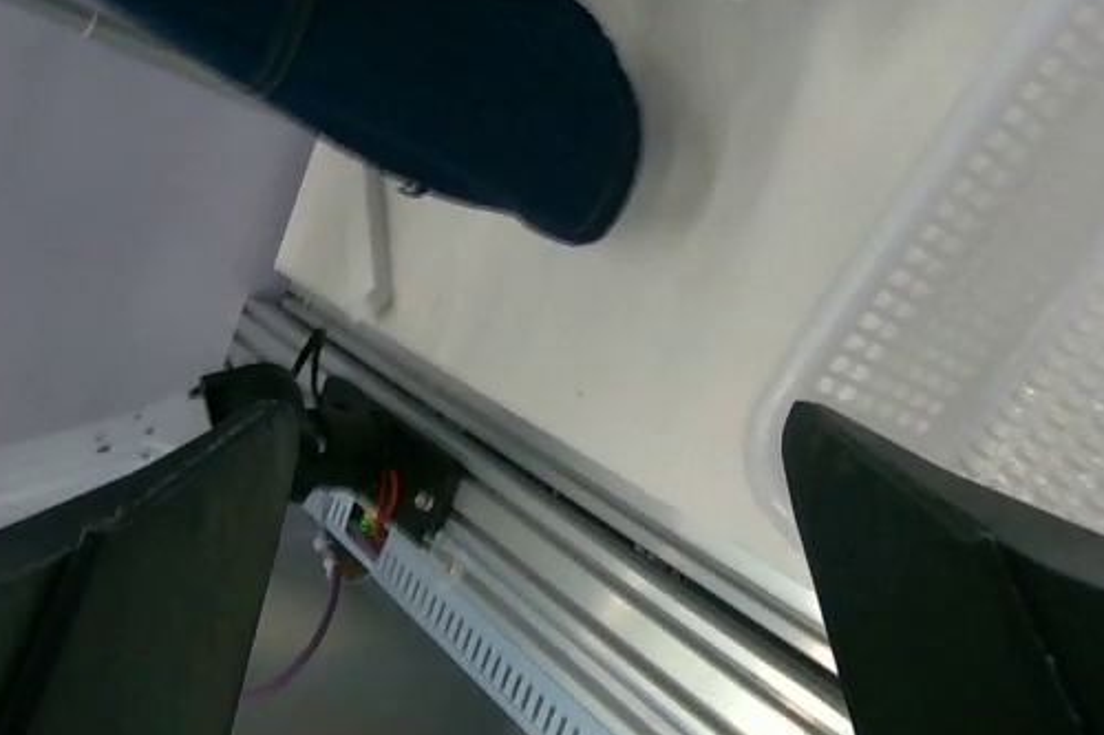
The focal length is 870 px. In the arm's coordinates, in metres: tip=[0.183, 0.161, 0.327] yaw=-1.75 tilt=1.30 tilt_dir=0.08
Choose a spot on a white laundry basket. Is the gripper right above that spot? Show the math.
White laundry basket: at (1036, 327)
Going straight down, the gripper lands at: (1046, 511)
Gap right in the image ≈ 0.010 m
Gap up in the image ≈ 0.077 m
Image right, in the arm's axes = (cos(yaw), sin(yaw)) = (cos(-1.75), sin(-1.75)) = (-0.178, -0.984)
Image up, in the arm's axes = (-sin(yaw), cos(yaw)) = (0.984, -0.178)
Move = gap right × image right + gap up × image up = 0.010 × (-0.178, -0.984) + 0.077 × (0.984, -0.178) = (0.074, -0.024) m
Target = tip + move = (0.183, 0.161) + (0.074, -0.024) = (0.257, 0.137) m
Length of the move = √(0.074² + (-0.024)²) = 0.078 m
Lined up (within 0.02 m)? 0.078 ≥ 0.02, so no
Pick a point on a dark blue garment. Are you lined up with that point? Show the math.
Dark blue garment: at (385, 1)
Going straight down, the gripper lands at: (1046, 511)
Gap right in the image ≈ -0.184 m
Gap up in the image ≈ 0.234 m
Image right, in the arm's axes = (cos(yaw), sin(yaw)) = (cos(-1.75), sin(-1.75)) = (-0.178, -0.984)
Image up, in the arm's axes = (-sin(yaw), cos(yaw)) = (0.984, -0.178)
Move = gap right × image right + gap up × image up = -0.184 × (-0.178, -0.984) + 0.234 × (0.984, -0.178) = (0.263, 0.139) m
Target = tip + move = (0.183, 0.161) + (0.263, 0.139) = (0.446, 0.300) m
Length of the move = √(0.263² + 0.139²) = 0.297 m
Lined up (within 0.02 m)? 0.297 ≥ 0.02, so no
